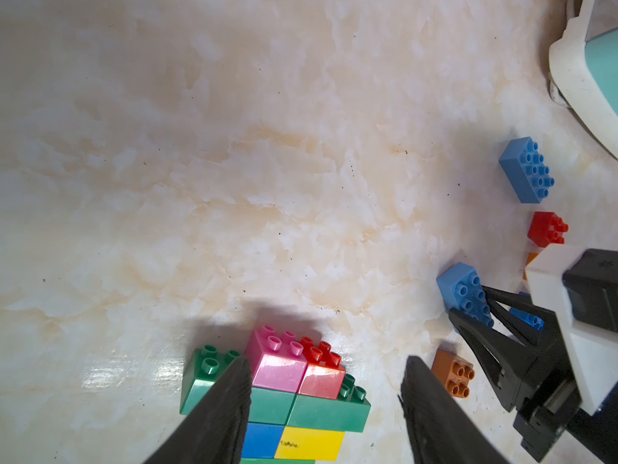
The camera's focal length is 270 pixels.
(1) From the camera's view, which way should the blue brick near [521, 161] not be slid if it is meant to get closer to the long green brick near [317, 413] sideways: right or left?
Solution: right
(2) Suppose a cable pulls the pink brick near [279, 363] and the blue brick near [521, 161] toward the lens at the same speed. Does the pink brick near [279, 363] arrive first?
Solution: yes
(3) If the picture were gradually cropped from its right side, which of the blue brick near [521, 161] or the pink brick near [279, 363] would survive longer?
Solution: the pink brick
